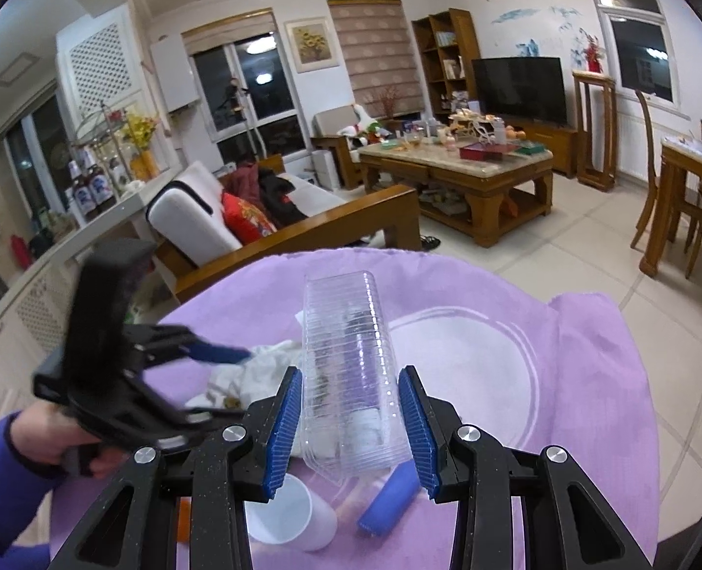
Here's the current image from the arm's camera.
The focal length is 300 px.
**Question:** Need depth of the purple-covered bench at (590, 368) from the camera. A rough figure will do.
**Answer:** I'd say 17 cm.

